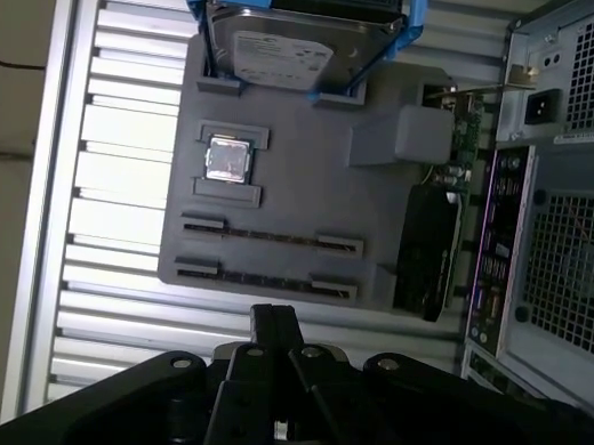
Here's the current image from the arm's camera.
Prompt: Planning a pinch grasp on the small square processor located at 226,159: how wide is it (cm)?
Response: 3.5 centimetres

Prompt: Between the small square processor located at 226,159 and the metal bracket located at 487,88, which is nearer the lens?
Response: the metal bracket

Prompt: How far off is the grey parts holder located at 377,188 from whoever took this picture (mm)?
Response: 369 millimetres

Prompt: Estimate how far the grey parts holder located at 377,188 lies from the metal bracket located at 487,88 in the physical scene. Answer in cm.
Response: 12.4 centimetres

